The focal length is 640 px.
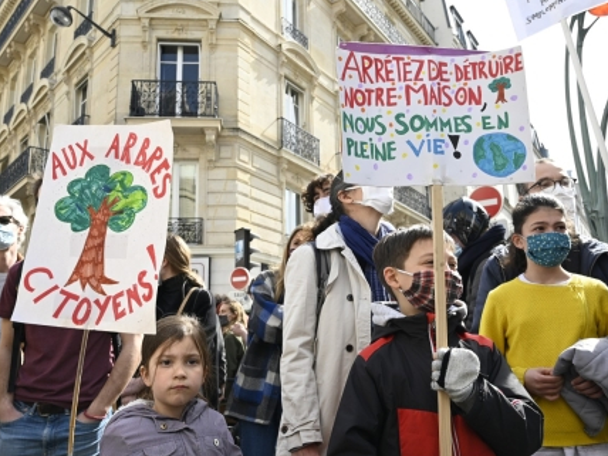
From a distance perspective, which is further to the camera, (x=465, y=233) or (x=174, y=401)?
(x=465, y=233)

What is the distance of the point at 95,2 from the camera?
58.5 feet

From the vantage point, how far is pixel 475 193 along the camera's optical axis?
658cm

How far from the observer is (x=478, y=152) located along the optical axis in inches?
93.0

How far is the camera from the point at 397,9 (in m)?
24.5

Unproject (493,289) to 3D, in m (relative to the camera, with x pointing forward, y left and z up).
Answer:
(2.83, -0.86, -0.28)

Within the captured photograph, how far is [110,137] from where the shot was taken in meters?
2.50

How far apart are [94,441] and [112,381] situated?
254 millimetres

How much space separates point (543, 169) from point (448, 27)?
2662 cm

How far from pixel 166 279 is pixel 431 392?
1.98 metres

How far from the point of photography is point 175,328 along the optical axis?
2.38 m

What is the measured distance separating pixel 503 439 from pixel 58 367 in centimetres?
179

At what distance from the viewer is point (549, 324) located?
2498 millimetres

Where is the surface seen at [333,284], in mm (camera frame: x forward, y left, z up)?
(2516, -116, -226)

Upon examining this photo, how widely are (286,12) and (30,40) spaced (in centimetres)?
994

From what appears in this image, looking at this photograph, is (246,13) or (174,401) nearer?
(174,401)

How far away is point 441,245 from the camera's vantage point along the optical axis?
6.61 feet

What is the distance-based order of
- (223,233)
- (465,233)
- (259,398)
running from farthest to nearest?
1. (223,233)
2. (465,233)
3. (259,398)

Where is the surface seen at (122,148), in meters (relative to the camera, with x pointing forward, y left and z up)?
(2.51, 0.70, 0.31)

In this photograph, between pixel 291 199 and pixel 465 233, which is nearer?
pixel 465 233

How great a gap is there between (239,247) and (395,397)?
10.2 meters

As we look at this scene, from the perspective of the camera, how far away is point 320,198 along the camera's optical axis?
3595mm

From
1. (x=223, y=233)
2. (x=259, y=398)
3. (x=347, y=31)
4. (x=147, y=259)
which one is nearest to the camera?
(x=147, y=259)
